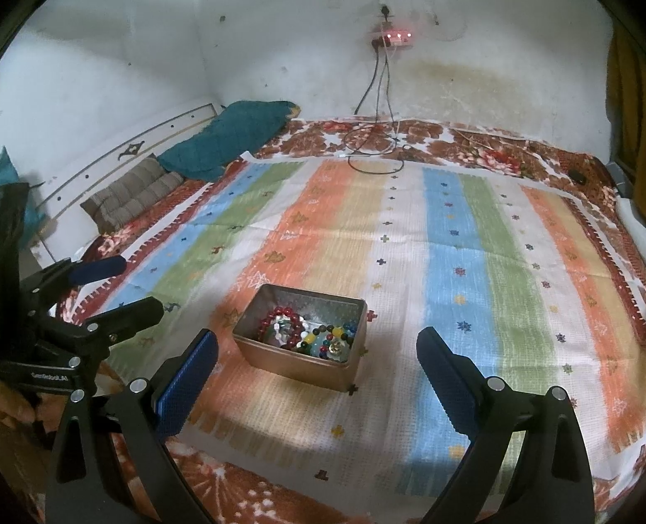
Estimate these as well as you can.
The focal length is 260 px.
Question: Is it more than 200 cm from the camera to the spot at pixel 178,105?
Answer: No

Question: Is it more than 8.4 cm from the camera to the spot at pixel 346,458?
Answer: Yes

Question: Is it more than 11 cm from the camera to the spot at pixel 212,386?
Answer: Yes

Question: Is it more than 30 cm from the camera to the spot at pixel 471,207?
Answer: Yes

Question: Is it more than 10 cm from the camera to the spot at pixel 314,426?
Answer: Yes

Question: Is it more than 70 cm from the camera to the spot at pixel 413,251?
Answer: No

